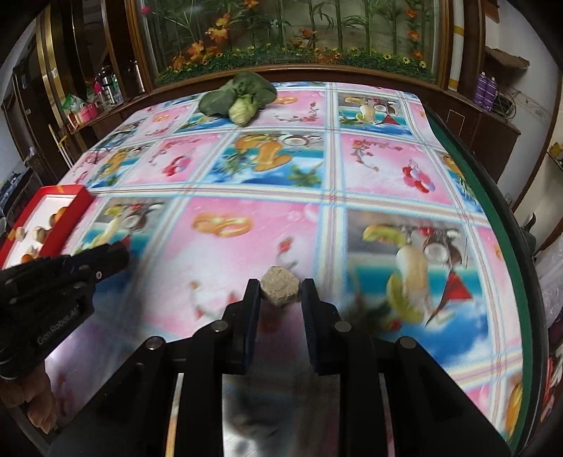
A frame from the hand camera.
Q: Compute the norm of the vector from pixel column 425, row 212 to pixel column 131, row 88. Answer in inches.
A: about 69.9 in
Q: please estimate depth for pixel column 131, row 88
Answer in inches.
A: about 40.1 in
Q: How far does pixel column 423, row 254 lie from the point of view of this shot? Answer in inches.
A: about 5.5 in
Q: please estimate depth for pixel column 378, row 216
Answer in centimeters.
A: about 16.6 cm
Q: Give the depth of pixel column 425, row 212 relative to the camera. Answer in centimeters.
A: about 16.5 cm
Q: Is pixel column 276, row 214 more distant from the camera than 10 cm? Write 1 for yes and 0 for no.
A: 1
